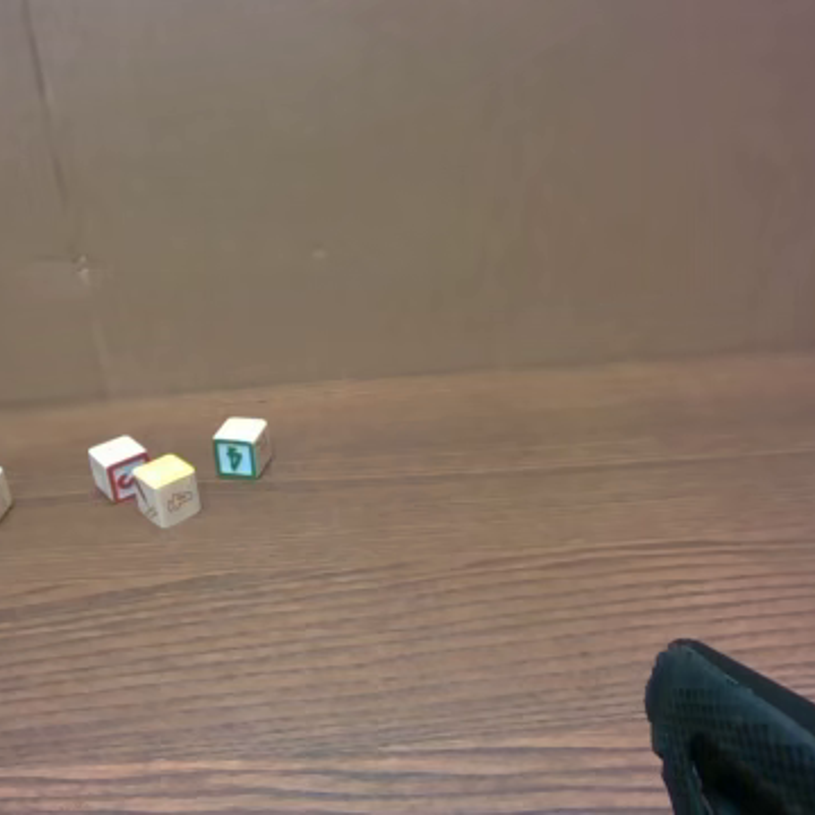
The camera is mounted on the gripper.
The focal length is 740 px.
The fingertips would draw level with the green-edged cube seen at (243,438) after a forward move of 36.4 centimetres.
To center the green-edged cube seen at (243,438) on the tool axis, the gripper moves 4.0 centimetres to the left and 15.3 centimetres down.
